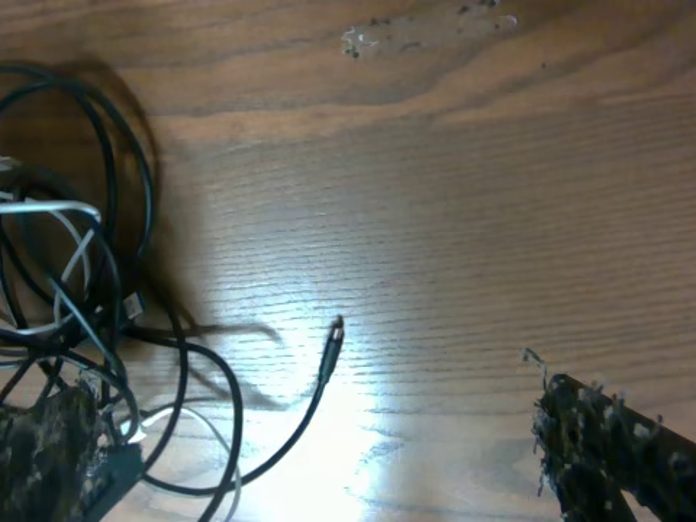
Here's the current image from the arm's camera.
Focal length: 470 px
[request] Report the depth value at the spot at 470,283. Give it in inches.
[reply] It's about 10.3 in away.
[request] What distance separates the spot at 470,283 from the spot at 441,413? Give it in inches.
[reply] My estimate is 3.2 in.
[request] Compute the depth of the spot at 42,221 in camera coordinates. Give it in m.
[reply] 0.262 m, roughly.
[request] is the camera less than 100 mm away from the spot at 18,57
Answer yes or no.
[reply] no
